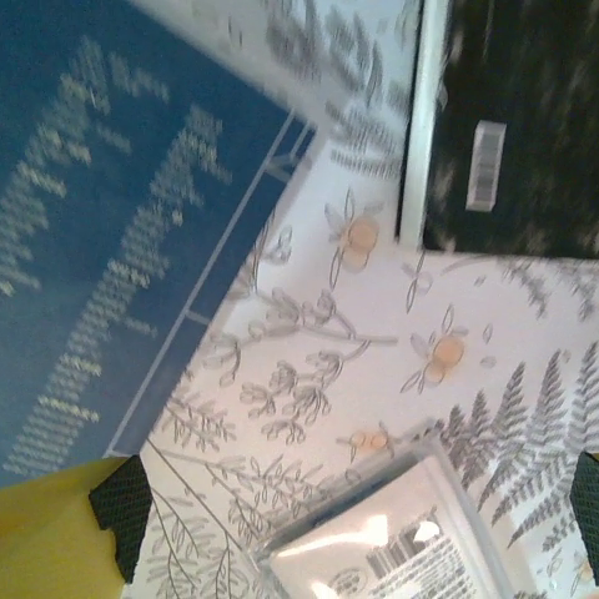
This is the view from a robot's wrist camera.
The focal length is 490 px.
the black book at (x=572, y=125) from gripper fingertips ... 13 cm
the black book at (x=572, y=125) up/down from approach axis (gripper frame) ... Up: 5 cm
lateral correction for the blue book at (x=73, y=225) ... Left
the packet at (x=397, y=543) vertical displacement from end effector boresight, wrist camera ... Down: 11 cm
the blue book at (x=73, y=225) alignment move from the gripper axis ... Left: 8 cm, then up: 3 cm
